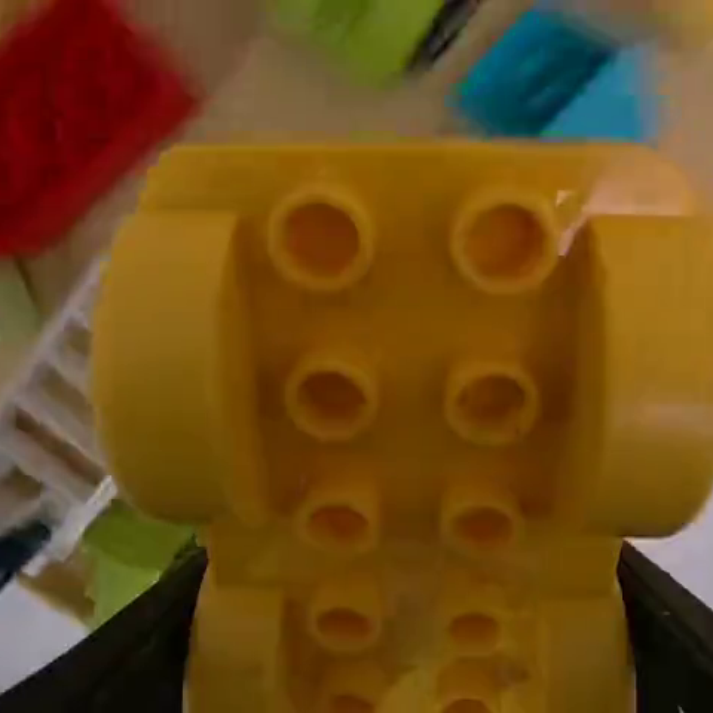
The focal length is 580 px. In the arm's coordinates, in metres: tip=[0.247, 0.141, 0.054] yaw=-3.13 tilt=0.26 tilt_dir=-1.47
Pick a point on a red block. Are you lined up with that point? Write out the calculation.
Red block: at (46, 125)
Going straight down, the gripper lands at: (412, 572)
Error right in the image ≈ -0.089 m
Error up in the image ≈ 0.082 m
Image right, in the arm's axes = (cos(yaw), sin(yaw)) = (cos(-3.13), sin(-3.13)) = (-1.000, -0.012)
Image up, in the arm's axes = (-sin(yaw), cos(yaw)) = (0.012, -1.000)
Move = error right * image right + error up * image up = -0.089 * (-1.000, -0.012) + 0.082 * (0.012, -1.000) = (0.090, -0.081) m
Target = tip + move = (0.247, 0.141) + (0.090, -0.081) = (0.337, 0.060) m
Distance to move = sqrt(0.090^2 + (-0.081)^2) = 0.121 m
Lined up (within 0.02 m)? 0.121 >= 0.02, so no
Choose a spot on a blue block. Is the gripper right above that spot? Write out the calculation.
Blue block: at (529, 67)
Going straight down, the gripper lands at: (412, 572)
Error right in the image ≈ 0.027 m
Error up in the image ≈ 0.094 m
Image right, in the arm's axes = (cos(yaw), sin(yaw)) = (cos(-3.13), sin(-3.13)) = (-1.000, -0.012)
Image up, in the arm's axes = (-sin(yaw), cos(yaw)) = (0.012, -1.000)
Move = error right * image right + error up * image up = 0.027 * (-1.000, -0.012) + 0.094 * (0.012, -1.000) = (-0.026, -0.094) m
Target = tip + move = (0.247, 0.141) + (-0.026, -0.094) = (0.221, 0.047) m
Distance to move = sqrt((-0.026)^2 + (-0.094)^2) = 0.098 m
Lined up (within 0.02 m)? 0.098 >= 0.02, so no
